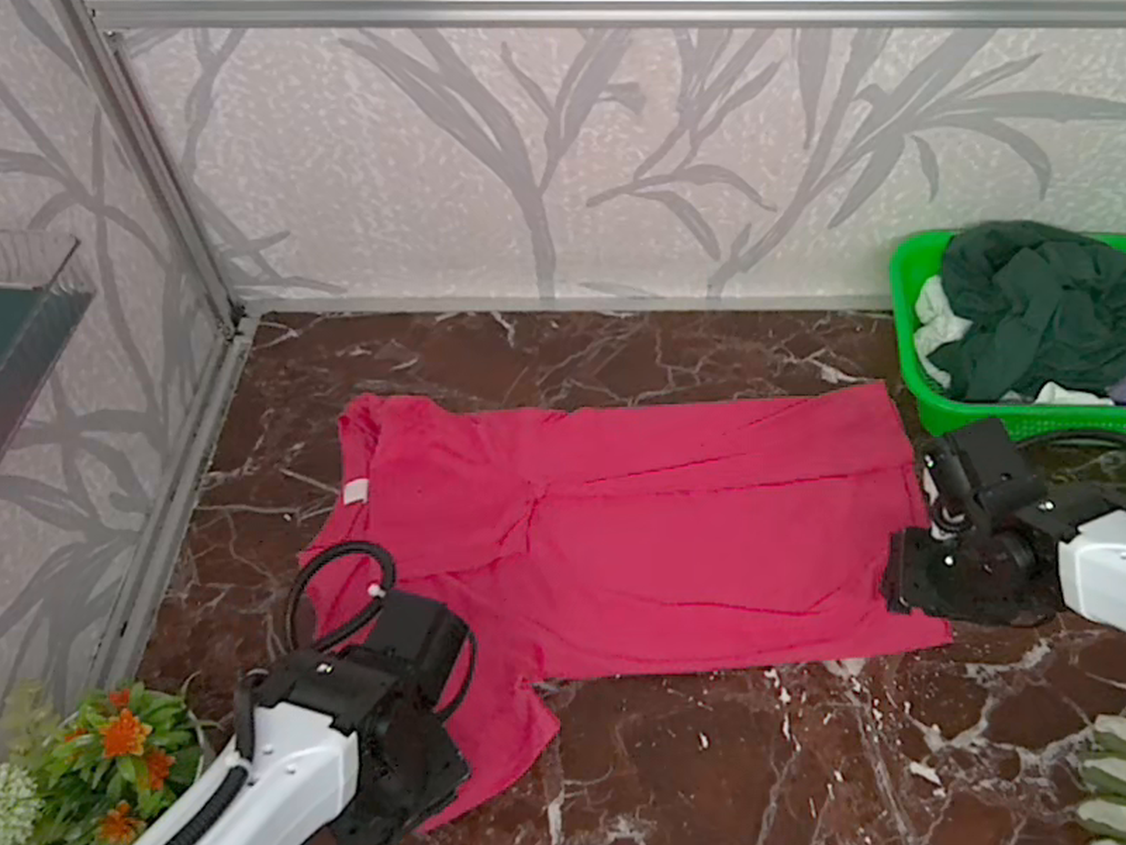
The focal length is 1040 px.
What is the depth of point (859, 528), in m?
1.038
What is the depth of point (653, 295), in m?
1.277
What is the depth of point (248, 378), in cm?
117.4
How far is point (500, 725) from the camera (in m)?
0.904
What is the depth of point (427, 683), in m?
0.698
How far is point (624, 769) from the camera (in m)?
0.889
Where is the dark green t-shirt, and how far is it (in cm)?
(1045, 303), 106.5 cm
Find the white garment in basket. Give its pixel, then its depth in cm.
(939, 324), 118.6 cm
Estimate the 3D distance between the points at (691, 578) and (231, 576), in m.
0.449
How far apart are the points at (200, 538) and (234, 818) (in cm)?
59.3
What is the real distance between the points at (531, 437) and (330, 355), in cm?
28.3
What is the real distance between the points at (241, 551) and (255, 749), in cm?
52.3
